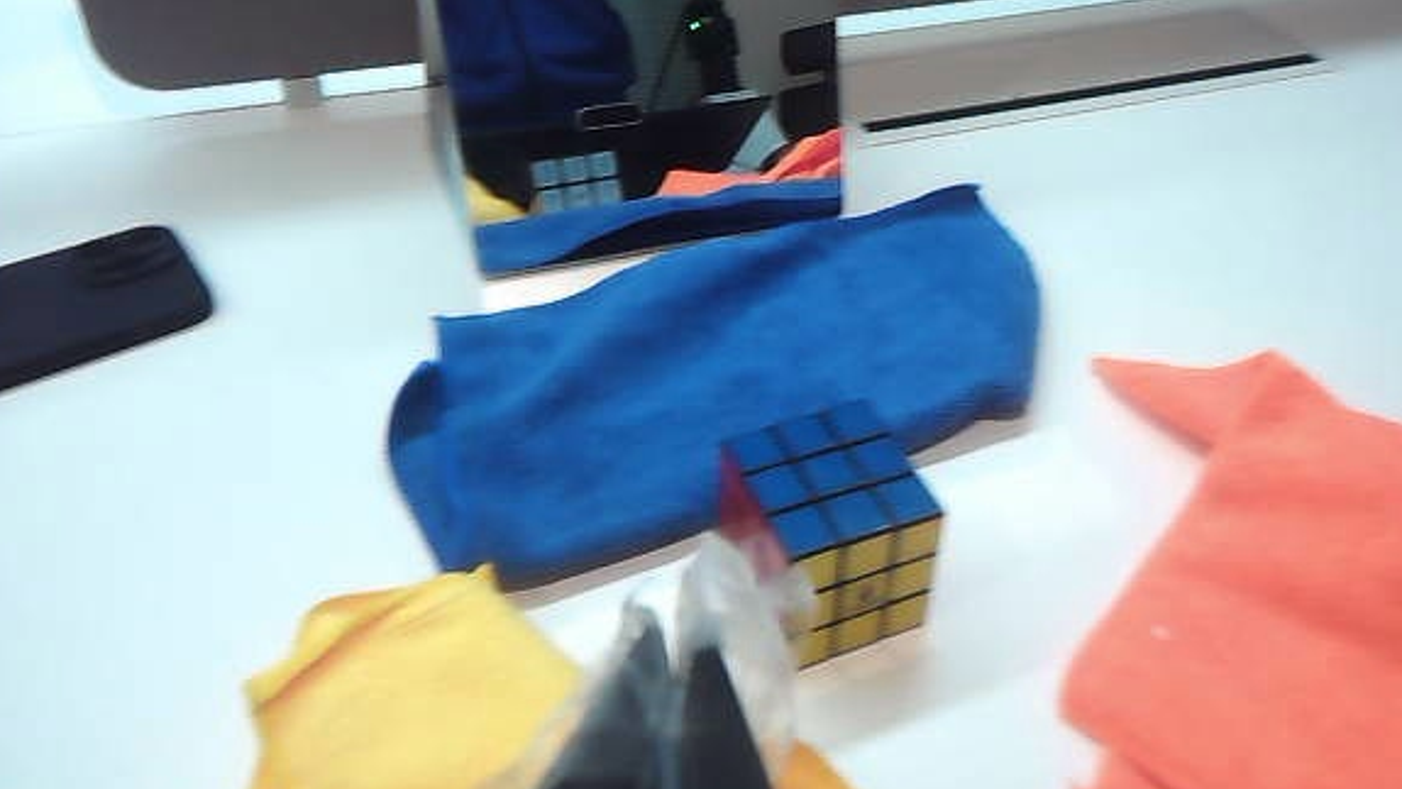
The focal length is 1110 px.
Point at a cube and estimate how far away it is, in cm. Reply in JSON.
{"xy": [834, 531], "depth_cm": 34.9}
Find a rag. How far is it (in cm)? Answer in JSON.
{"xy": [714, 362], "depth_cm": 49.0}
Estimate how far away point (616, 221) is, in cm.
56.4
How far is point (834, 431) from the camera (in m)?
0.387
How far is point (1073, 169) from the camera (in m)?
0.665
